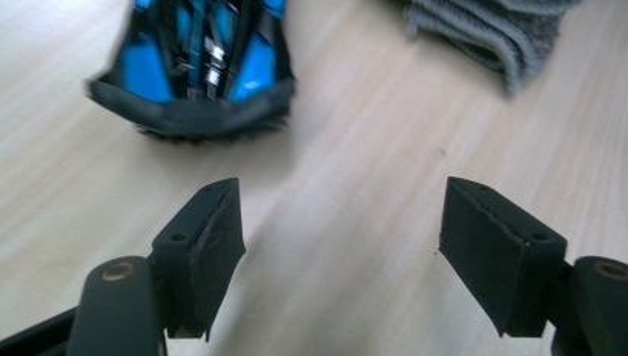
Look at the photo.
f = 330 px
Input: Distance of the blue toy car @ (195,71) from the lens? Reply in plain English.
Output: In this image, the depth of the blue toy car @ (195,71) is roughly 121mm.
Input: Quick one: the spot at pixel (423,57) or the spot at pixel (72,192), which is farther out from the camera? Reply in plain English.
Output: In this photo, of the spot at pixel (72,192) and the spot at pixel (423,57), the more distant one is the spot at pixel (423,57).
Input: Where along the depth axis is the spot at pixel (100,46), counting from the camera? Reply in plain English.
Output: Measured from the camera, the spot at pixel (100,46) is 155mm away.
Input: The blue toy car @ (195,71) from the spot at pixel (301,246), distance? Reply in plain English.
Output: Straight-line distance, the blue toy car @ (195,71) to the spot at pixel (301,246): 76mm.
